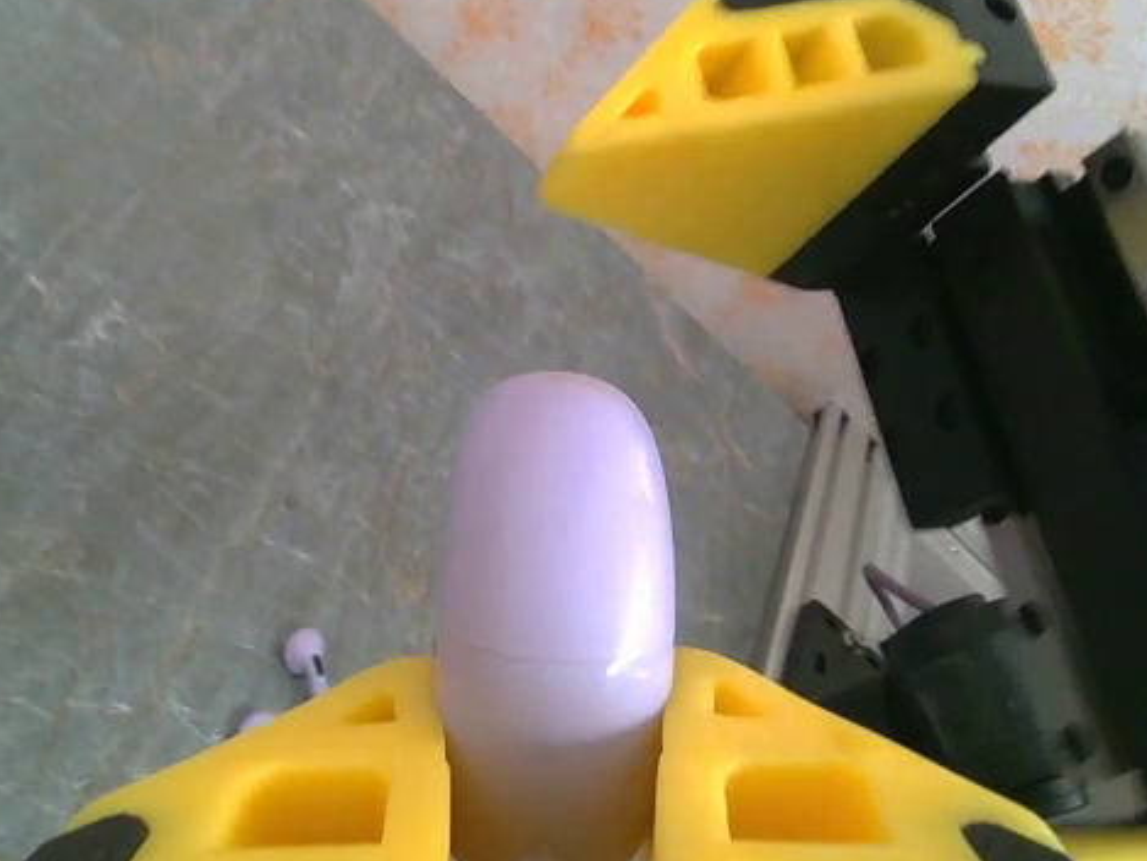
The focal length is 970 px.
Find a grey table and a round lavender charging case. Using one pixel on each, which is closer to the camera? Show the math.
Grey table: pixel (59, 306), depth ≈ 37.5 cm
Round lavender charging case: pixel (553, 600), depth ≈ 7.3 cm
Depths: 7.3 < 37.5
Closer: round lavender charging case
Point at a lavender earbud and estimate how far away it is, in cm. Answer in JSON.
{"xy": [304, 649], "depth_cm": 34.3}
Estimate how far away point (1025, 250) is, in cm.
15.9
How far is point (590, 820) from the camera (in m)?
0.075
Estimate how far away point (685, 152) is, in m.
0.140
